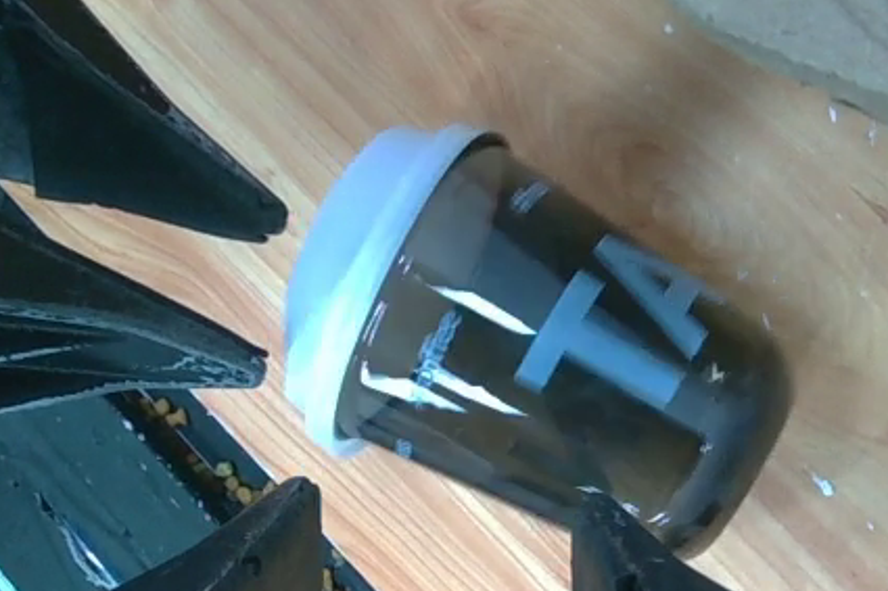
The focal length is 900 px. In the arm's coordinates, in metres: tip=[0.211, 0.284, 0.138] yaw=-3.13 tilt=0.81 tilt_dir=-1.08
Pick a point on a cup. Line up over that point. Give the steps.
Cup: at (510, 349)
Spot straight below the gripper: (538, 446)
Gap right in the image ≈ -0.005 m
Gap up in the image ≈ 0.021 m
Image right, in the arm's axes = (cos(yaw), sin(yaw)) = (cos(-3.13), sin(-3.13)) = (-1.000, -0.012)
Image up, in the arm's axes = (-sin(yaw), cos(yaw)) = (0.012, -1.000)
Move = gap right × image right + gap up × image up = -0.005 × (-1.000, -0.012) + 0.021 × (0.012, -1.000) = (0.005, -0.021) m
Target = tip + move = (0.211, 0.284) + (0.005, -0.021) = (0.216, 0.263) m
Length of the move = √(0.005² + (-0.021)²) = 0.022 m
Lined up to begin with (within 0.02 m)? 0.022 ≥ 0.02, so no
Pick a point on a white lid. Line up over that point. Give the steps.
White lid: at (362, 224)
Spot straight below the gripper: (538, 446)
Gap right in the image ≈ -0.028 m
Gap up in the image ≈ 0.045 m
Image right, in the arm's axes = (cos(yaw), sin(yaw)) = (cos(-3.13), sin(-3.13)) = (-1.000, -0.012)
Image up, in the arm's axes = (-sin(yaw), cos(yaw)) = (0.012, -1.000)
Move = gap right × image right + gap up × image up = -0.028 × (-1.000, -0.012) + 0.045 × (0.012, -1.000) = (0.029, -0.045) m
Target = tip + move = (0.211, 0.284) + (0.029, -0.045) = (0.240, 0.239) m
Length of the move = √(0.029² + (-0.045)²) = 0.054 m
Lined up to begin with (within 0.02 m)? 0.054 ≥ 0.02, so no
